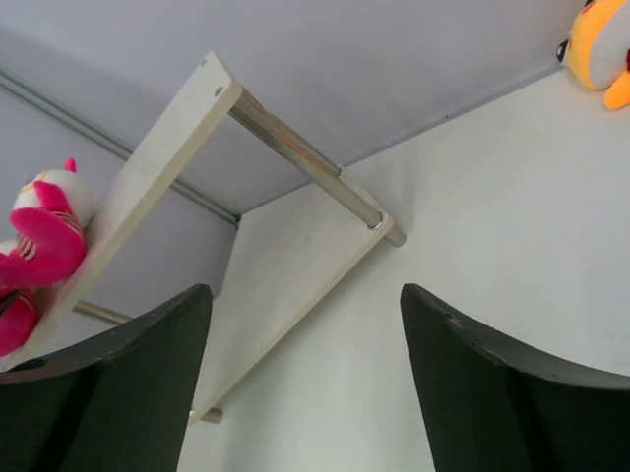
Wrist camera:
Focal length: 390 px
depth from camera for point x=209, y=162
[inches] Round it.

35 in

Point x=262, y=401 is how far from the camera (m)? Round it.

0.65 m

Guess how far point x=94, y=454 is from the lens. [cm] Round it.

7 cm

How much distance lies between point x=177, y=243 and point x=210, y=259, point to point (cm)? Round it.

9 cm

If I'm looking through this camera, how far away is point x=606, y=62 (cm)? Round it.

45 cm

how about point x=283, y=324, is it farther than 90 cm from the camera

no

